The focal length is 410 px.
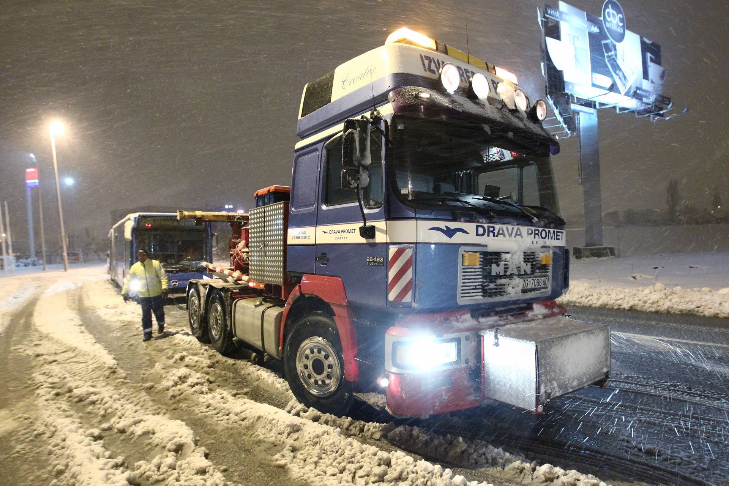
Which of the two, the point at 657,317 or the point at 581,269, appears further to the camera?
the point at 581,269

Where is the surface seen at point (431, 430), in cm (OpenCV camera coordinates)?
(60, 168, 366)

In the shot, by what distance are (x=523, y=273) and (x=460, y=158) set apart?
1243mm

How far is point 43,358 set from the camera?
20.4ft

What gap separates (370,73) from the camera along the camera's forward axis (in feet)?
12.4

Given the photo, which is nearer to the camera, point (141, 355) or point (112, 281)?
point (141, 355)

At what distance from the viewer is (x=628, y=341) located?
6.62 metres

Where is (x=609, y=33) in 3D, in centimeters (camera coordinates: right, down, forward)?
(1772, -1509, 2959)

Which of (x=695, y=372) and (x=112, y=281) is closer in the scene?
(x=695, y=372)

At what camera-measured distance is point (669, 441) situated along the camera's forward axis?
338cm

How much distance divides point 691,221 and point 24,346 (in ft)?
280

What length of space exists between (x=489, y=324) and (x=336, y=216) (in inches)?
67.9

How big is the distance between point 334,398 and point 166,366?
3118mm

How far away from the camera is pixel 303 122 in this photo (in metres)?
4.84

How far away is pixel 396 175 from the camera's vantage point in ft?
11.0

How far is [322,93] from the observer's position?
4559 millimetres

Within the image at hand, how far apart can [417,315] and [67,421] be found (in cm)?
353

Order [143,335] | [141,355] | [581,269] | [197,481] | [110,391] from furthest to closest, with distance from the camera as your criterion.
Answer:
[581,269]
[143,335]
[141,355]
[110,391]
[197,481]

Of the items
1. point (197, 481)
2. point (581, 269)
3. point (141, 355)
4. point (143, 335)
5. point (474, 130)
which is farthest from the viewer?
point (581, 269)

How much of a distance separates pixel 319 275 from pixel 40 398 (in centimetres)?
345

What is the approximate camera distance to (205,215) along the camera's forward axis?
787 cm

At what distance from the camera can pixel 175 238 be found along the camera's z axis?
1404 cm

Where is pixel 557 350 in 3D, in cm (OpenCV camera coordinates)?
(152, 84, 321)
